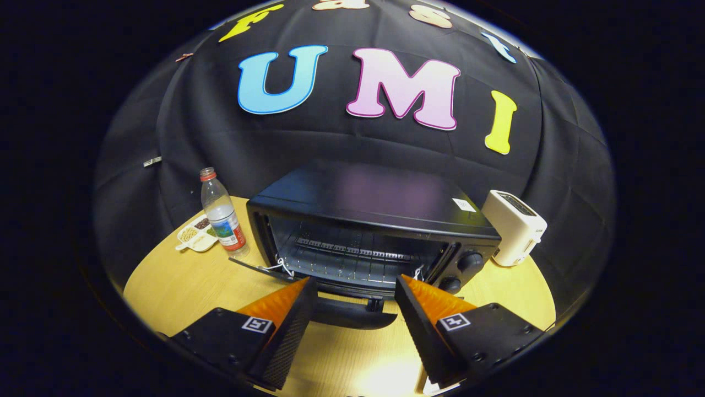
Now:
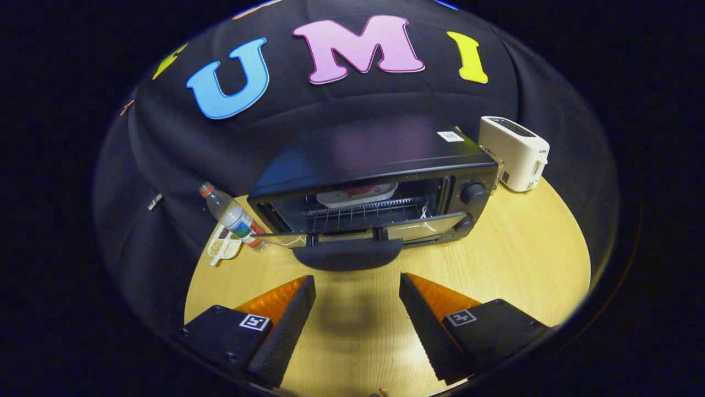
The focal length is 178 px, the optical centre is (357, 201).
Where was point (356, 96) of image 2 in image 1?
[381, 139]
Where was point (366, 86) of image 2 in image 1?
[394, 132]
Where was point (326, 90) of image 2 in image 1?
[356, 124]
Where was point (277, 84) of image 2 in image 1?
[315, 100]
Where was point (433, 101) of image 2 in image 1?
[452, 164]
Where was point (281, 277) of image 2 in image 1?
[241, 294]
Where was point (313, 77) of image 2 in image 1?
[350, 106]
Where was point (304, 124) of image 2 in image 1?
[322, 150]
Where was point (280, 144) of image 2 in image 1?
[291, 161]
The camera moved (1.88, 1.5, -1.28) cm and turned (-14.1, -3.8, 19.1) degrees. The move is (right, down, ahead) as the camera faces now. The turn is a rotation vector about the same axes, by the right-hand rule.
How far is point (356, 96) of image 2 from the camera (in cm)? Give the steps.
Same point in image 1: (381, 139)
Lens distortion: too large to triangulate
Estimated depth: about 48.1 cm
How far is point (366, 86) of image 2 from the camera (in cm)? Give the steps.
Same point in image 1: (394, 132)
Lens distortion: too large to triangulate
Estimated depth: about 45.7 cm
